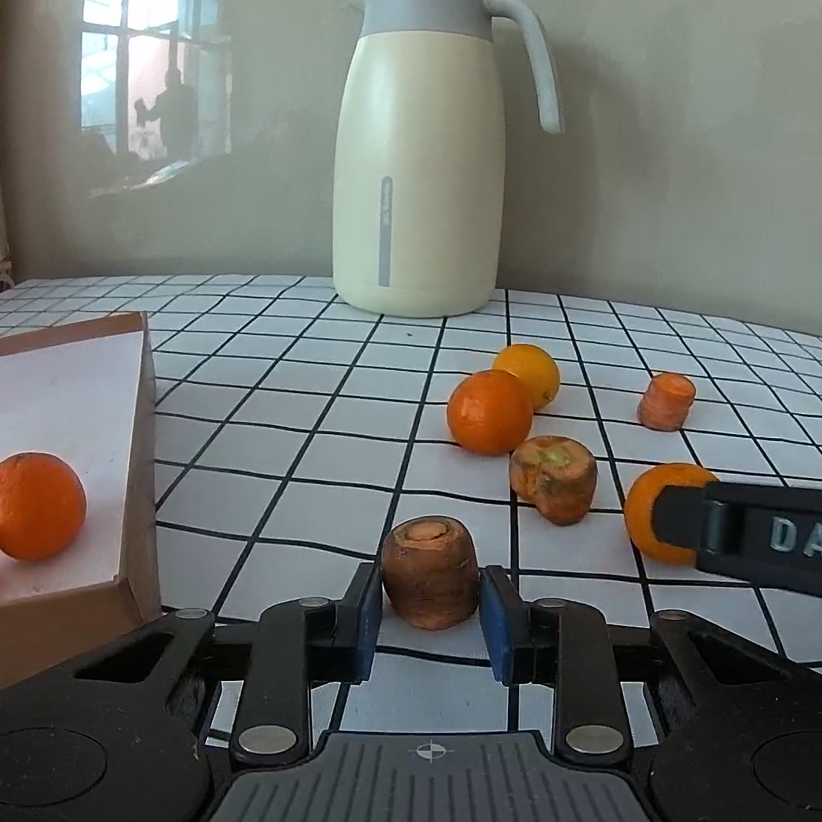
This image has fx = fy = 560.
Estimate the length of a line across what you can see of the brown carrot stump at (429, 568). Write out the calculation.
Real size ≈ 3.2 cm
Endpoints: (420, 517), (441, 630)
Size in pixels = √((441 − 420)² + (630 − 517)²) = 115 px
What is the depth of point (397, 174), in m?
0.354
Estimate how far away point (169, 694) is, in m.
0.066
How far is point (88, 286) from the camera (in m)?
0.490
